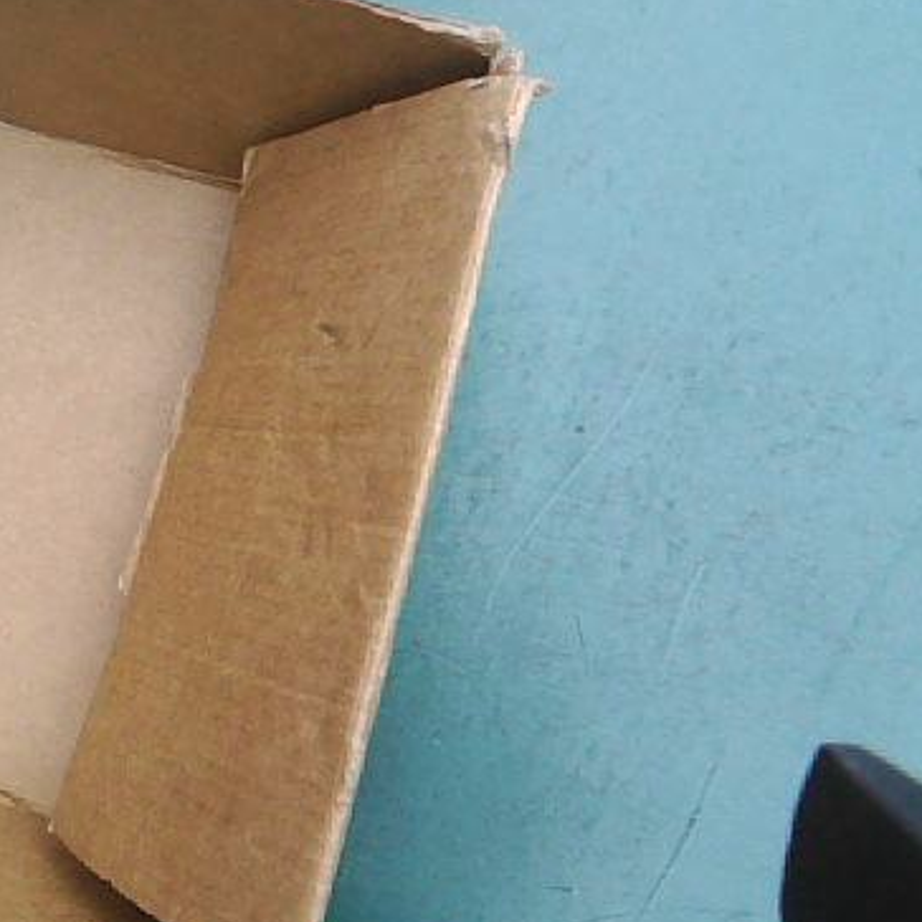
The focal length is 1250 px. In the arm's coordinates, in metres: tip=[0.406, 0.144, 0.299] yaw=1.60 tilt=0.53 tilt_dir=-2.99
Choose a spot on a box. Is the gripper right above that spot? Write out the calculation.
Box: pixel (3, 421)
Spot straight below the gripper: (389, 746)
Gap right in the image ≈ -0.107 m
Gap up in the image ≈ 0.085 m
Image right, in the arm's axes = (cos(yaw), sin(yaw)) = (cos(1.60), sin(1.60)) = (-0.029, 1.000)
Image up, in the arm's axes = (-sin(yaw), cos(yaw)) = (-1.000, -0.029)
Move = gap right × image right + gap up × image up = -0.107 × (-0.029, 1.000) + 0.085 × (-1.000, -0.029) = (-0.082, -0.109) m
Target = tip + move = (0.406, 0.144) + (-0.082, -0.109) = (0.324, 0.035) m
Distance to move = √((-0.082)² + (-0.109)²) = 0.136 m
Lined up (within 0.02 m)? 0.136 ≥ 0.02, so no
